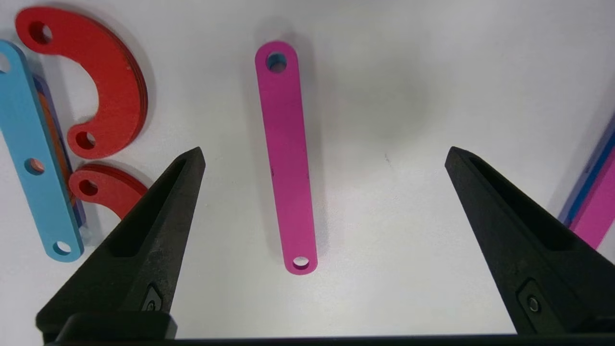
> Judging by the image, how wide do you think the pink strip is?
2.0 centimeters
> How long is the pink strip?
13.1 centimeters
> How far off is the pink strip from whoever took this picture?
16.0 centimeters
